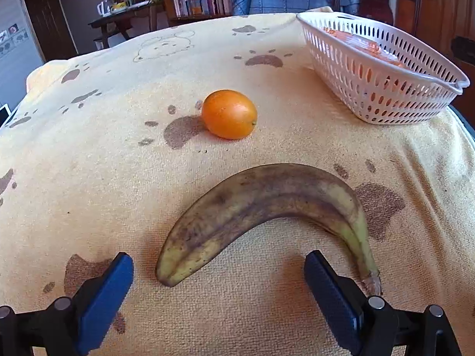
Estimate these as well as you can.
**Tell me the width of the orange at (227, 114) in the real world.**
4.1 cm

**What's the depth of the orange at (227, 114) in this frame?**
16.1 cm

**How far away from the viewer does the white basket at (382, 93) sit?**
13.5 cm

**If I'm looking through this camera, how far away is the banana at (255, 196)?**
11.9 cm

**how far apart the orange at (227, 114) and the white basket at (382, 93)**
11.9 cm

